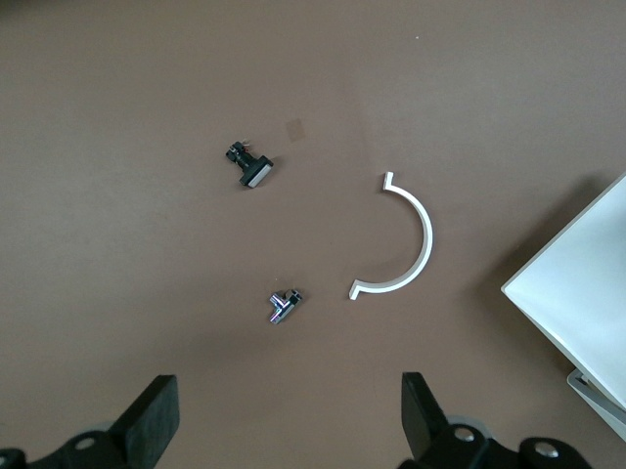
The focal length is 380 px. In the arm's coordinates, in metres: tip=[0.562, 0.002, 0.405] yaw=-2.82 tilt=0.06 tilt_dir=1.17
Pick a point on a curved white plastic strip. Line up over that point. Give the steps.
Curved white plastic strip: pixel (366, 287)
Going straight down, the gripper lands at: (319, 244)
Offset right in the image ~ 0.067 m
Offset up in the image ~ -0.064 m
Image right, in the arm's axes = (cos(yaw), sin(yaw)) = (cos(-2.82), sin(-2.82)) = (-0.949, -0.316)
Image up, in the arm's axes = (-sin(yaw), cos(yaw)) = (0.316, -0.949)
Move = offset right * image right + offset up * image up = 0.067 * (-0.949, -0.316) + (-0.064) * (0.316, -0.949) = (-0.084, 0.040) m
Target = tip + move = (0.562, 0.002) + (-0.084, 0.040) = (0.478, 0.042) m
Distance to move = sqrt((-0.084)**2 + 0.040**2) = 0.093 m
Already lined up (within 0.02 m)? 0.093 >= 0.02, so no
